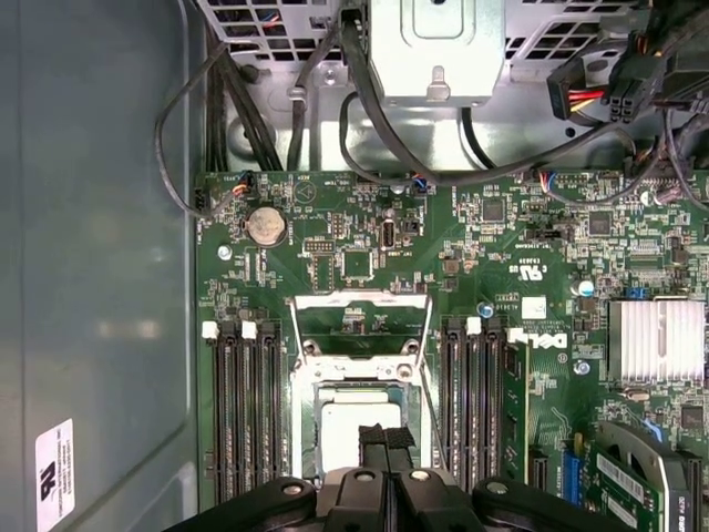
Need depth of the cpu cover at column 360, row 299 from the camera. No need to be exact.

0.23 meters

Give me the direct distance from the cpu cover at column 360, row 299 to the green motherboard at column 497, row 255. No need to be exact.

0.08 meters

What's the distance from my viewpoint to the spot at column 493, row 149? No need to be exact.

0.25 meters

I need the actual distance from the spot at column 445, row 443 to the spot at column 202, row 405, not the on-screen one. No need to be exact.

0.14 meters

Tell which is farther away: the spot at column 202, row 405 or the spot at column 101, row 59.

the spot at column 202, row 405

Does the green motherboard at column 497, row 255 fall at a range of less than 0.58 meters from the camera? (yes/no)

yes

